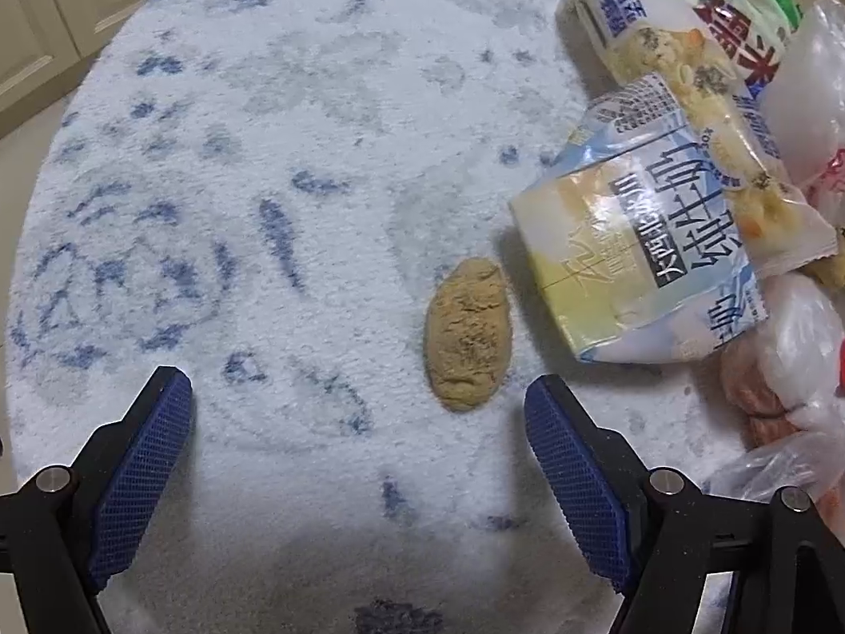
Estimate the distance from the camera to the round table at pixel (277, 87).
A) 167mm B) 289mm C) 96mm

A) 167mm

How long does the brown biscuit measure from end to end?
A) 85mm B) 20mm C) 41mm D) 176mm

C) 41mm

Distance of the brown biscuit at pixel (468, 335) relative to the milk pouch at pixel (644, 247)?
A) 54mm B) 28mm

A) 54mm

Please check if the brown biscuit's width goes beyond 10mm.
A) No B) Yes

B) Yes

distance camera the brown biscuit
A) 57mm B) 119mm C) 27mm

B) 119mm

